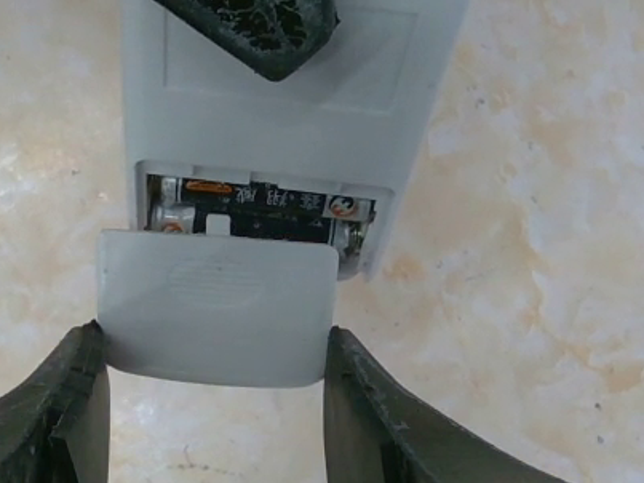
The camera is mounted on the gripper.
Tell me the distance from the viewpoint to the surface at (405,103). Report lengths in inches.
Approx. 4.6 in.

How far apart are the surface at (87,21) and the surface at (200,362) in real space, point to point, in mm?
Approx. 167 mm.

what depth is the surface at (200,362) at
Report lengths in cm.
Approx. 14.2 cm.

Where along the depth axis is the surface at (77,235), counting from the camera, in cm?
Approx. 26.4 cm.

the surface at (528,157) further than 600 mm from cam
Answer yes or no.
No.

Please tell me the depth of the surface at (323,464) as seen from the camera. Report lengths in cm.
Approx. 30.0 cm.

